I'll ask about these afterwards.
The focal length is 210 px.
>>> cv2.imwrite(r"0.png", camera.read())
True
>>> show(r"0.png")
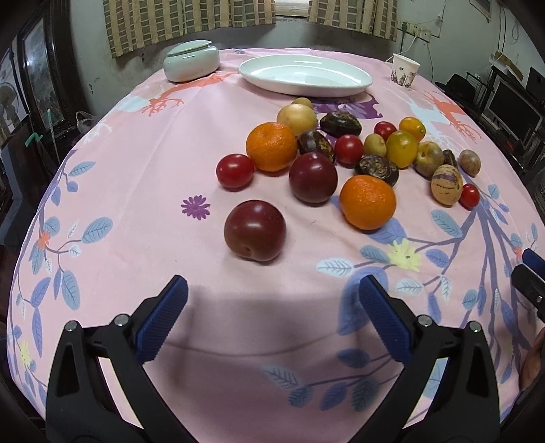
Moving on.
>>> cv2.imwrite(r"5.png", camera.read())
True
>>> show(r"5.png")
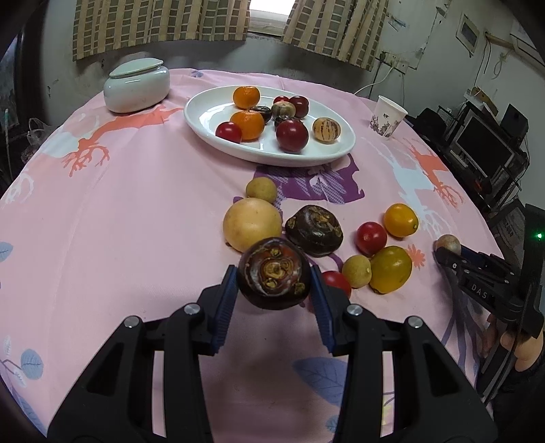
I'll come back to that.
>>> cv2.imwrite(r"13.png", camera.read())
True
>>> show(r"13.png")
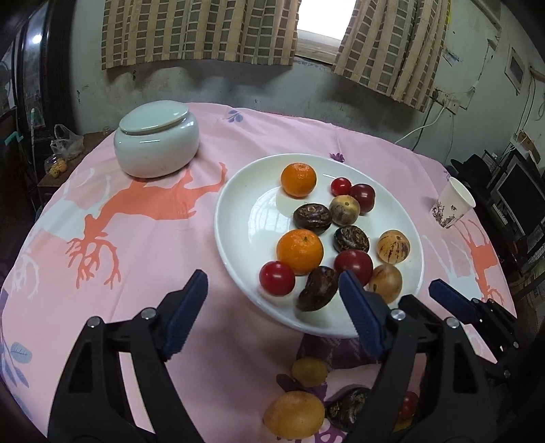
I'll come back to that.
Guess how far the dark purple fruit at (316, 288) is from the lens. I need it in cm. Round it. 16 cm
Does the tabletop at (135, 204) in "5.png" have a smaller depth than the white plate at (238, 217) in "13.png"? Yes
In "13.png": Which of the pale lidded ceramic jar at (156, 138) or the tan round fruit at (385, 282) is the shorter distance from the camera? The tan round fruit
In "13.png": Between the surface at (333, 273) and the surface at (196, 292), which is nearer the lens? The surface at (196, 292)
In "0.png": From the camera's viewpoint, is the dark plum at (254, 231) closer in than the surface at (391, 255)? Yes
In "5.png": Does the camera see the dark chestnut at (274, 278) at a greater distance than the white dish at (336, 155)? No
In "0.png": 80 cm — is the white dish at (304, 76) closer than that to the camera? Yes
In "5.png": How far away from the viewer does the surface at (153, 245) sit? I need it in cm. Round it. 15 cm
